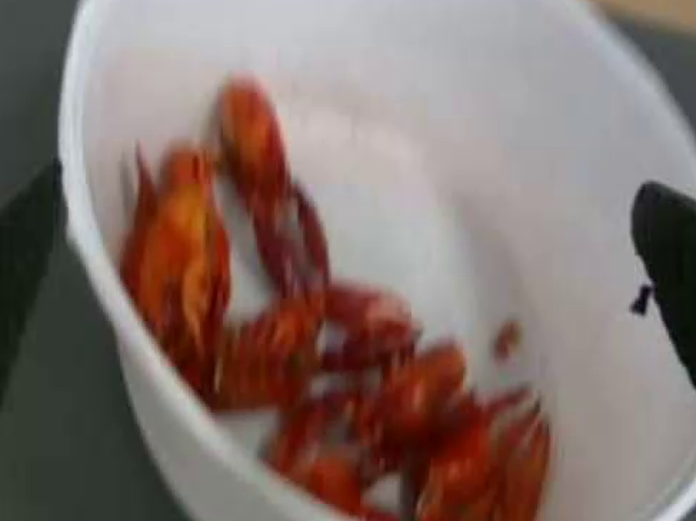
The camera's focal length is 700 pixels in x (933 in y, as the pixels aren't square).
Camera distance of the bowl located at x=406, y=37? ~12.3 inches.
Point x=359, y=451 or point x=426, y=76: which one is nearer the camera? Point x=359, y=451.
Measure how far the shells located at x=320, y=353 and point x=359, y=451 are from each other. ~1.4 inches.
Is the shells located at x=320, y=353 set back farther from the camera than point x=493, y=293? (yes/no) No.
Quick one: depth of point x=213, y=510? ~8.5 inches.
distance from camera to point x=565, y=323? ~11.8 inches.
